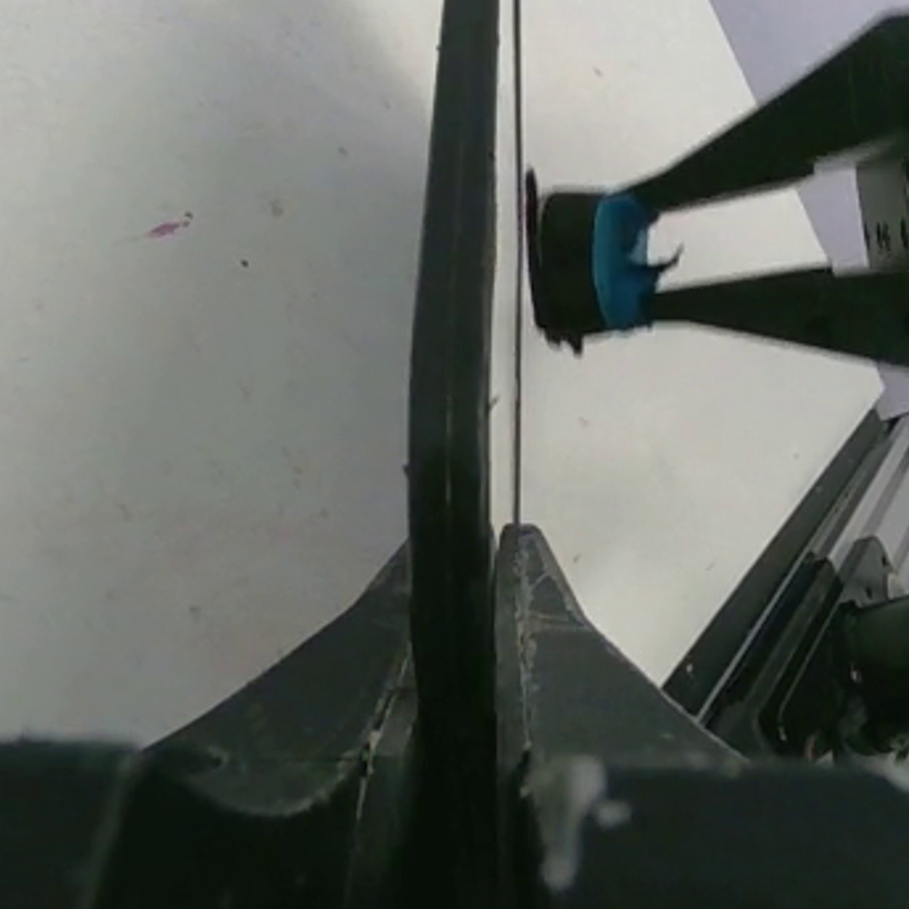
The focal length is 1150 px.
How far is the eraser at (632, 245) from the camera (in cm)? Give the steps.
Real span ≈ 3.3 cm
Opposite edges: (632, 191), (632, 328)
Span in pixels = 328 - 191 = 137 px
Distance = focal length · real span / span in pixels = 1150 · 3.3 / 137 = 27.7 cm
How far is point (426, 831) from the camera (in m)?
0.088
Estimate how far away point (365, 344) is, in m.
0.336
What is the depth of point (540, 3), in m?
0.512
